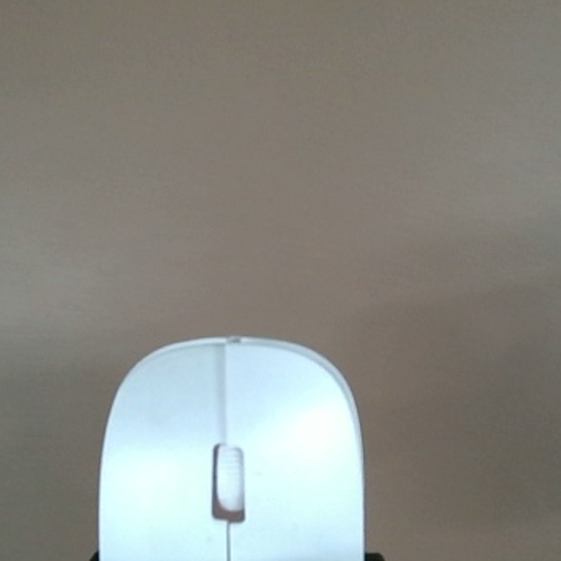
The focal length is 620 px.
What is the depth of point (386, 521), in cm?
31.1
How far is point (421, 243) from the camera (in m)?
0.29
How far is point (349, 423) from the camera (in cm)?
12.4
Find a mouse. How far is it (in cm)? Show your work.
Pixel: (230, 496)
Edges: (99, 540), (362, 540)
Span in pixels = 362 − 99 = 263 px
Physical span ≈ 5.4 cm
Depth = focal length × physical span / span in pixels = 620 × 5.4 / 263 = 12.7 cm
